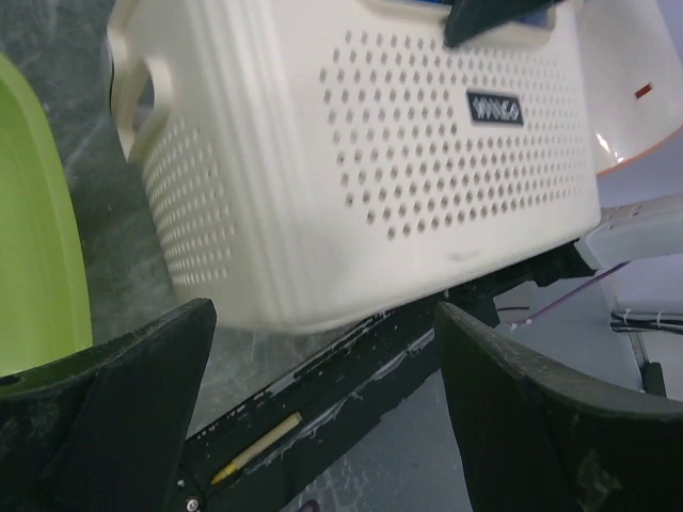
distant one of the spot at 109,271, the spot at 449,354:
spot at 109,271
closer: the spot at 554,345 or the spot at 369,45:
spot at 369,45
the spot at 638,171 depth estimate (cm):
71.3
